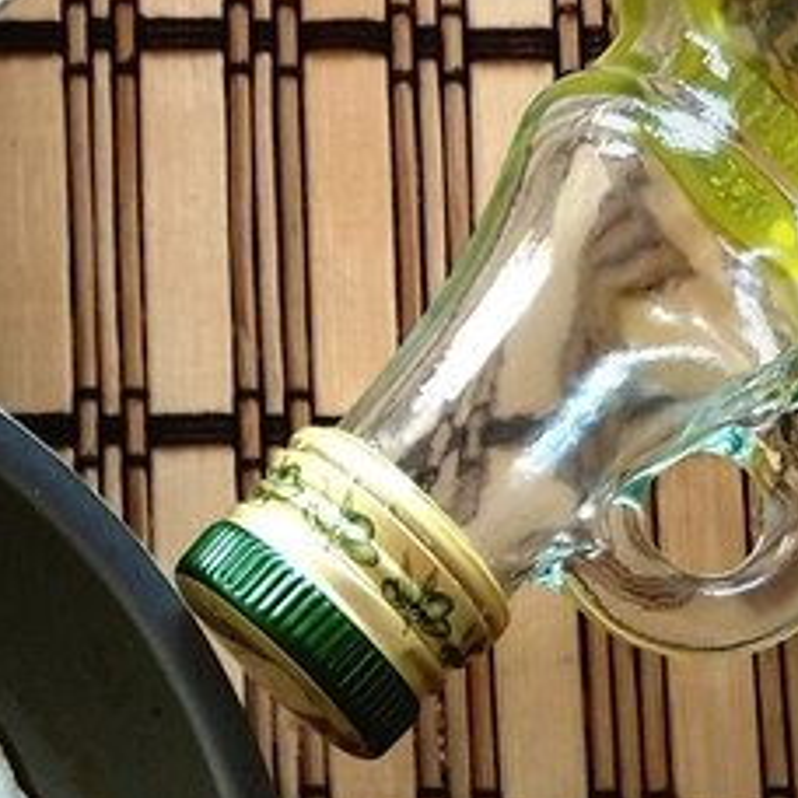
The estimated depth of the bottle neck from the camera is 42.4 centimeters.
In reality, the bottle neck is 3.6 centimeters wide.
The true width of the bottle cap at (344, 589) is 2.9 centimeters.
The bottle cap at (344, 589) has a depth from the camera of 40.5 centimeters.
